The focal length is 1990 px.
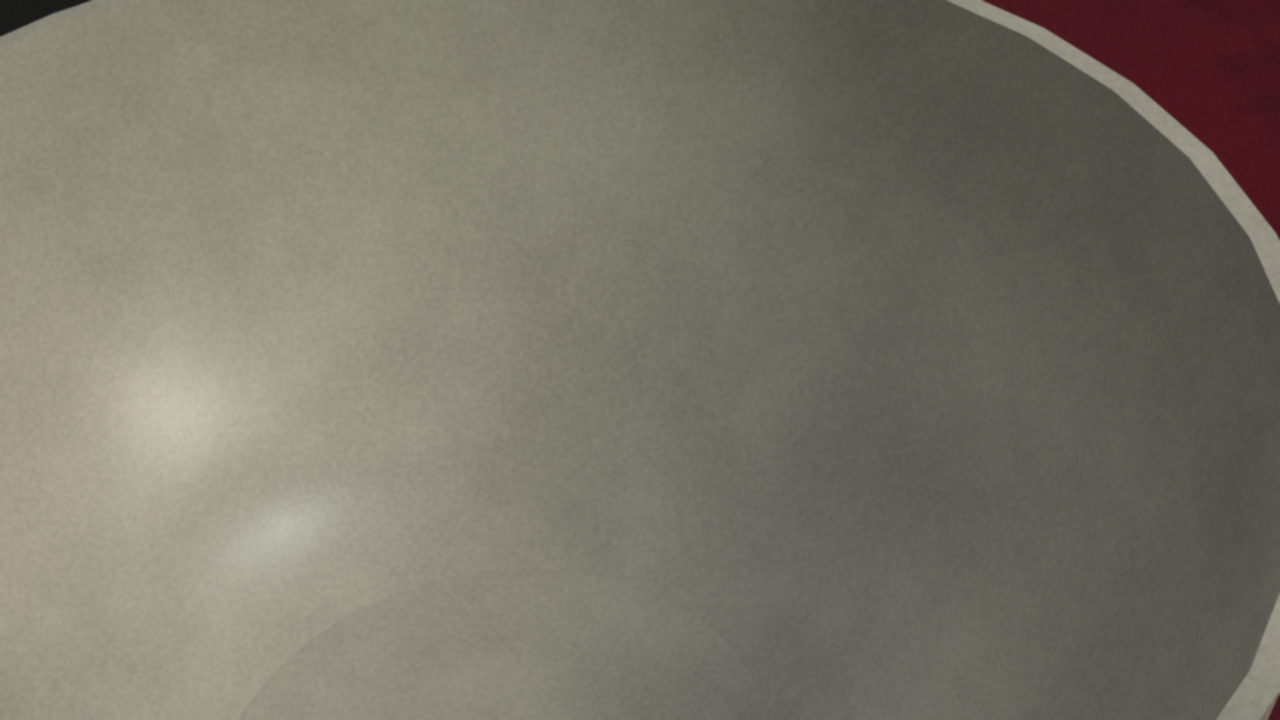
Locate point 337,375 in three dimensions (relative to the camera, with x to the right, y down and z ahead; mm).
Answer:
(-46, 2, 301)

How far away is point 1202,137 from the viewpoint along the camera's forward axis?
0.370m

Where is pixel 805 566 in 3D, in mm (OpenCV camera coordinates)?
(23, 29, 282)

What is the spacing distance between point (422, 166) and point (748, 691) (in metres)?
0.093

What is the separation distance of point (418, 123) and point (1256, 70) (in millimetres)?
177

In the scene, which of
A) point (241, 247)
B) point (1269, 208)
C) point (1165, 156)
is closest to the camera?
point (1165, 156)

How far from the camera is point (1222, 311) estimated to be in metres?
0.227

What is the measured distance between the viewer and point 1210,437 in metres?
0.227

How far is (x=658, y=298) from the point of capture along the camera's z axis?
29.9 centimetres

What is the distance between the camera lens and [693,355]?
0.976 ft

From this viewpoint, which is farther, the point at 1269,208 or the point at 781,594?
the point at 1269,208

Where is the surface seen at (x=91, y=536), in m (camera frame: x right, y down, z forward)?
(-0.077, 0.025, 0.281)

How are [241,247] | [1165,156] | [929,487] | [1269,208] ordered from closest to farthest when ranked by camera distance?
[1165,156] < [929,487] < [241,247] < [1269,208]

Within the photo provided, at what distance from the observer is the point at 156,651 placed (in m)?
0.279

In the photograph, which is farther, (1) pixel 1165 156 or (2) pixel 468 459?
(2) pixel 468 459

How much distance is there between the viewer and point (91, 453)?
0.931 ft

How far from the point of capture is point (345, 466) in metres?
0.299

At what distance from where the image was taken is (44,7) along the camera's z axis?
0.743 metres

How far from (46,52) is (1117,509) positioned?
6.11 inches

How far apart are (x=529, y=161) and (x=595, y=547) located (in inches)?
2.31

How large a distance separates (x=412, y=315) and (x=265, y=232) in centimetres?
2.5

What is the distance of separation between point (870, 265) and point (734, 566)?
47 mm
